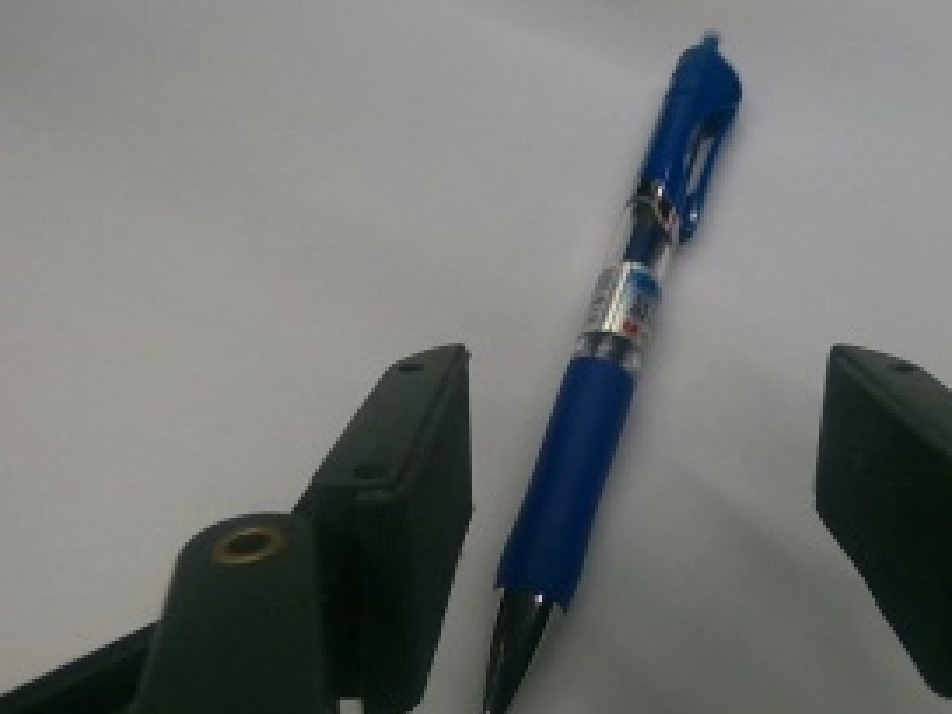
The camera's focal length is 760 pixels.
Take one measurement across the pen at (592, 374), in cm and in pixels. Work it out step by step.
Real size ≈ 1.1 cm
Endpoints: (570, 367), (633, 388)
Size in the image = √((633 − 570)² + (388 − 367)²) = 66 px
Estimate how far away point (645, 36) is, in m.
0.188
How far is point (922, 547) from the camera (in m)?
0.075
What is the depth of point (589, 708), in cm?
10.1
